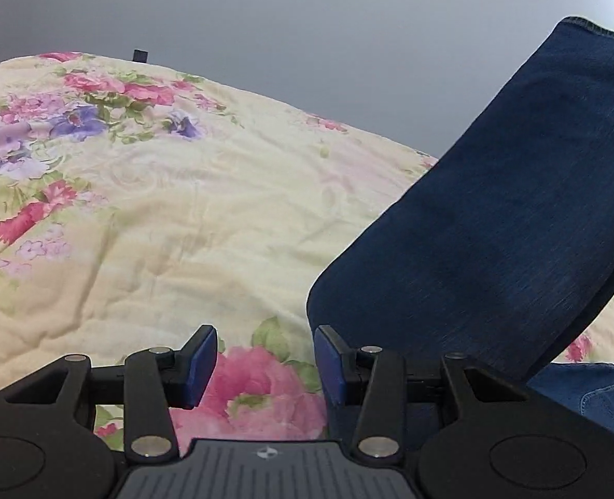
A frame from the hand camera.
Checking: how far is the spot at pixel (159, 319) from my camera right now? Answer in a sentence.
The photo places the spot at pixel (159, 319) at a depth of 32.4 cm.
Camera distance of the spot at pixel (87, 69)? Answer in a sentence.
The distance from the camera to the spot at pixel (87, 69) is 69.8 cm.
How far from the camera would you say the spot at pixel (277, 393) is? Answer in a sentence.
From the lens, the spot at pixel (277, 393) is about 31.8 cm away.
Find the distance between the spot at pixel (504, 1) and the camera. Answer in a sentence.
The distance from the camera to the spot at pixel (504, 1) is 148.9 cm.
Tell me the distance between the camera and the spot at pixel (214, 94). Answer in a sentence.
The z-distance from the camera to the spot at pixel (214, 94) is 78.1 cm.
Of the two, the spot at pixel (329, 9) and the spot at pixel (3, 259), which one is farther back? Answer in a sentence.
Comparing the spot at pixel (329, 9) with the spot at pixel (3, 259), the object at greater depth is the spot at pixel (329, 9).
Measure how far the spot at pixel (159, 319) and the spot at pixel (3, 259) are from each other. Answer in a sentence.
The straight-line distance between the spot at pixel (159, 319) and the spot at pixel (3, 259) is 16.6 cm.
